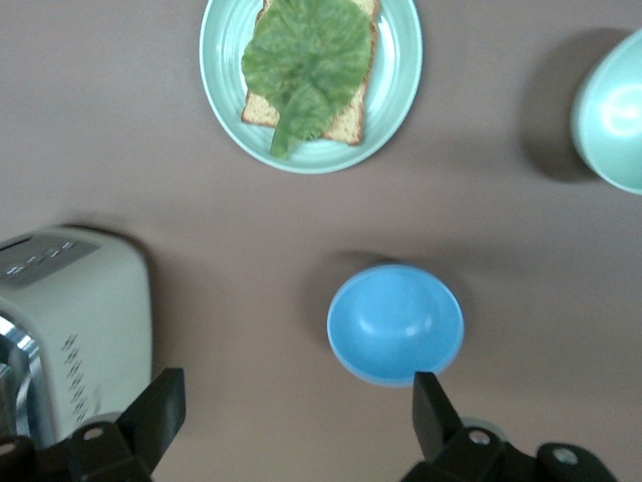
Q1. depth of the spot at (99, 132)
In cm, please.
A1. 40.8

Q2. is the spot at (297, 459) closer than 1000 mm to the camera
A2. Yes

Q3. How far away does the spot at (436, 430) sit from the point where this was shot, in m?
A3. 0.117

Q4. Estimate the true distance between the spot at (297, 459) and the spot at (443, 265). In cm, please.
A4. 33.4

